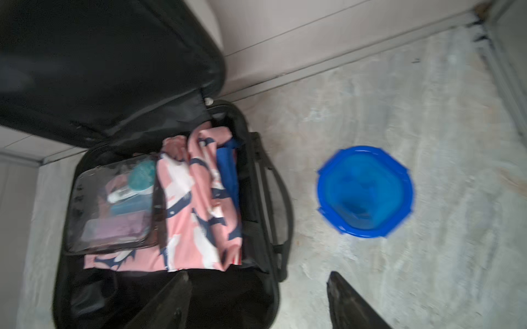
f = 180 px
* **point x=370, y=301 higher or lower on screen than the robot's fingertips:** lower
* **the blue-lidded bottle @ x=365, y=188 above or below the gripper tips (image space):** above
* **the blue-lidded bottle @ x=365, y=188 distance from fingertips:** 16.6 cm
